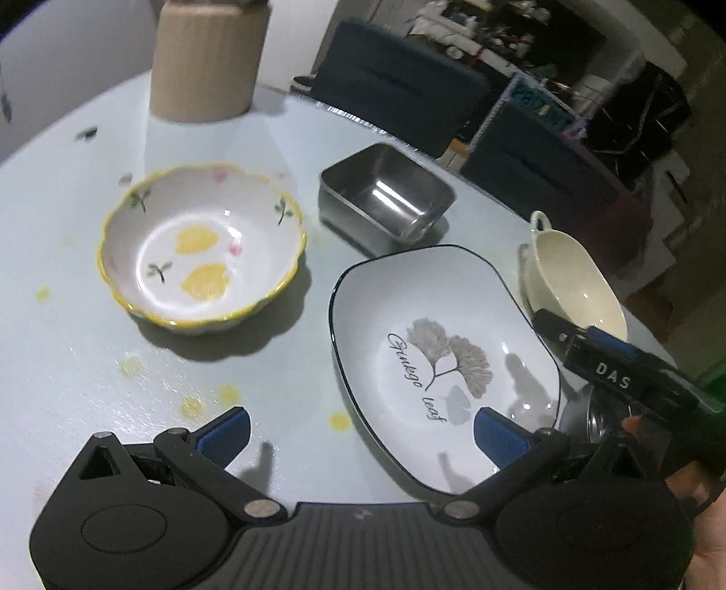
- what depth is the white leaf plate at
[centimeters] No need to be exact. Leave out the unit.
= 28
- Compute the depth of the counter at (x=91, y=377) in camera coordinates. [centimeters] No need to be exact. Leave out the unit.
= 17
- Can you see the yellow-rimmed bowl?
= Yes
